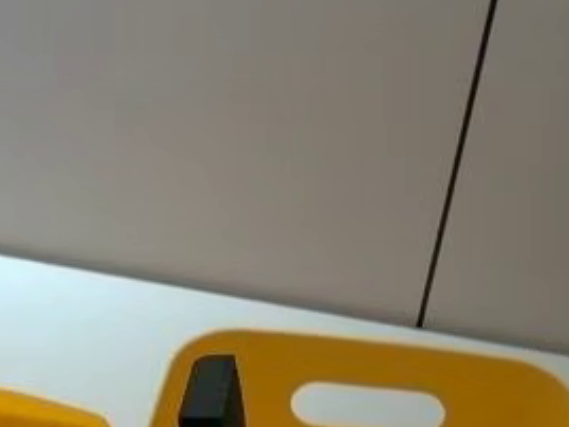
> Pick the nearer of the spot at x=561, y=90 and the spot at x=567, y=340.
the spot at x=561, y=90
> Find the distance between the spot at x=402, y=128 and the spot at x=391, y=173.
3.4 cm
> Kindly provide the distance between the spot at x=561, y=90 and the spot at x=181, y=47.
23.3 cm
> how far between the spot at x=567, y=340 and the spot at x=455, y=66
23.0 cm
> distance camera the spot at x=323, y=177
56.4 cm
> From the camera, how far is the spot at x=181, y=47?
53.5 cm
